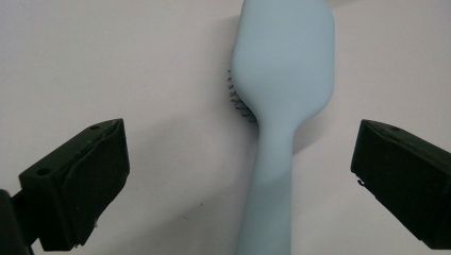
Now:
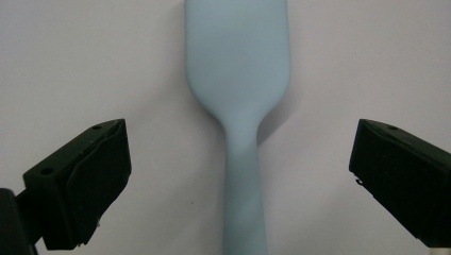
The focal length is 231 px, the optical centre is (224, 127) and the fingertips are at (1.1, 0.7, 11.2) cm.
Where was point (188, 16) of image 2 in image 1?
[244, 15]
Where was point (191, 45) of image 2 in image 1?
[242, 39]
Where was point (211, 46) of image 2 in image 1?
[262, 44]
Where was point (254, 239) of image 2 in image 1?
out of view
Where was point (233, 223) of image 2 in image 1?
[253, 225]
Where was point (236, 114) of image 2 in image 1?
[277, 111]
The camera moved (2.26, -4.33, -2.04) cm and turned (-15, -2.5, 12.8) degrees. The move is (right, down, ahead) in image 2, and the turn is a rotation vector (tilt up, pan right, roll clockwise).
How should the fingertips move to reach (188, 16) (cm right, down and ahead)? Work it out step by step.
In image 1: (244, 15)
Lens distortion: small
Without the rotation = (244, 15) rotated by (15, 2.5, -12.8) degrees = (221, -76)
Shift in y = -76 - 16 = -92 px
Pixels from centre = -76 - 127 = -203 px
Depth = (focal length * move down - pixels from centre * move ahead) / shift = (231 * (-4.33) - (-203) * (-2.04)) / (-92) = (-1000.23 - 414.12) / (-92) = -1414.35 / (-92) = 15.4 cm
Right of the camera = (x - centre x) * depth / focal length = (188 - 224) * 15.4 / 231 = -2.4 cm
Down from the camera = (y - centre y) * depth / focal length = (16 - 127) * 15.4 / 231 = -7.4 cm
From the fingertips = (right, down, depth) - fingertips = (-2.4, -7.4, 15.4) - (1.1, 0.7, 11.2) = (-3.5, -8.1, 4.2) cm
Between the fingers? no
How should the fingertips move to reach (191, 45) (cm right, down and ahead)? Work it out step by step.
In image 1: (242, 39)
Lens distortion: small
Without the rotation = (242, 39) rotated by (15, 2.5, -12.8) degrees = (225, -43)
Shift in y = -43 - 45 = -88 px
Pixels from centre = -43 - 127 = -170 px
Depth = (focal length * move down - pixels from centre * move ahead) / shift = (231 * (-4.33) - (-170) * (-2.04)) / (-88) = (-1000.23 - 346.8) / (-88) = -1347.03 / (-88) = 15.3 cm
Right of the camera = (x - centre x) * depth / focal length = (191 - 224) * 15.3 / 231 = -2.2 cm
Down from the camera = (y - centre y) * depth / focal length = (45 - 127) * 15.3 / 231 = -5.4 cm
From the fingertips = (right, down, depth) - fingertips = (-2.2, -5.4, 15.3) - (1.1, 0.7, 11.2) = (-3.3, -6.1, 4.1) cm
Between the fingers? no
